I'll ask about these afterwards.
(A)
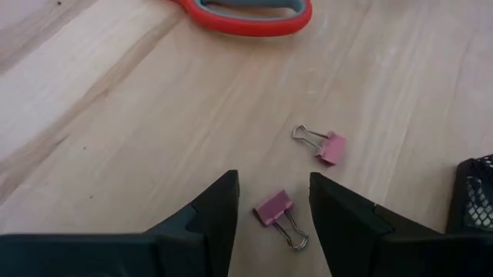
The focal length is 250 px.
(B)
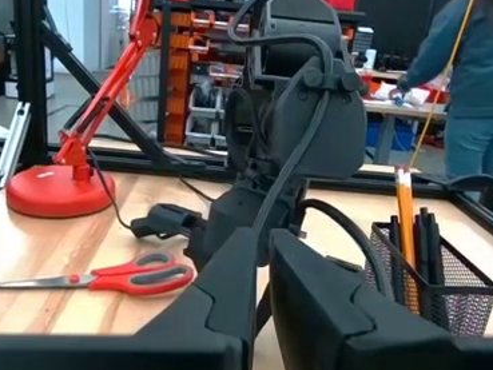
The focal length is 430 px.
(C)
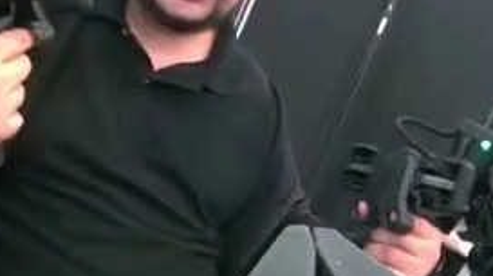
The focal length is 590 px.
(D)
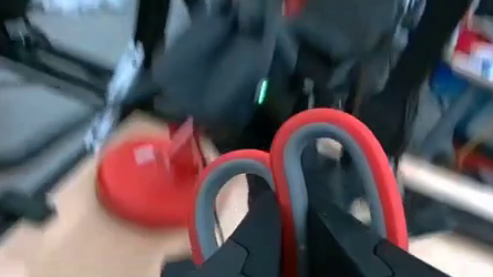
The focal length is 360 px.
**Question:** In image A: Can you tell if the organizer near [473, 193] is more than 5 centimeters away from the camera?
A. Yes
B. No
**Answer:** A

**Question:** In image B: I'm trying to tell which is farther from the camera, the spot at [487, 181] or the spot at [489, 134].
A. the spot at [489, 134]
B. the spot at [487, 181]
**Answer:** A

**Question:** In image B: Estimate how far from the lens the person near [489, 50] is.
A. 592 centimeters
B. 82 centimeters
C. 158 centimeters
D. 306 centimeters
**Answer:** C

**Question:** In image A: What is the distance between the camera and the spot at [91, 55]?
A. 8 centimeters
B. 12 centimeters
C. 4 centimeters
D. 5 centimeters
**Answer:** B

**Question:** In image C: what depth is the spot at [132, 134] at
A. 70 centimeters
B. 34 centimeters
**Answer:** A

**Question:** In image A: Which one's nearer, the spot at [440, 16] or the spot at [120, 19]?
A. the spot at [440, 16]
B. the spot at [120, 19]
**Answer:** B

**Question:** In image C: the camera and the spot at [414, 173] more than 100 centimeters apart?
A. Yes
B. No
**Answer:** B

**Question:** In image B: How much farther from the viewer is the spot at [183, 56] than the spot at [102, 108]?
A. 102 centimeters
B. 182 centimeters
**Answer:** B

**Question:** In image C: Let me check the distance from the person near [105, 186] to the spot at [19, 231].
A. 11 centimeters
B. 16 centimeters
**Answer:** A

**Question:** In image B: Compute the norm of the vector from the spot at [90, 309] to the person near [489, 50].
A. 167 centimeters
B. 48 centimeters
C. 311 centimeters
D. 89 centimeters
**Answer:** A

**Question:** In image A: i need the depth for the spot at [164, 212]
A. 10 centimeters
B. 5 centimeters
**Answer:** A

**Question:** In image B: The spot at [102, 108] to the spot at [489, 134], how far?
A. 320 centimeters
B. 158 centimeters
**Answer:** B

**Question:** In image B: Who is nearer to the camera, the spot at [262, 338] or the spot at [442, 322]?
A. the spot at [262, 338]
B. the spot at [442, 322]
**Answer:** B

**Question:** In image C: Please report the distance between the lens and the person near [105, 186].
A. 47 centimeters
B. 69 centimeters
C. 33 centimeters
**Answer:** B

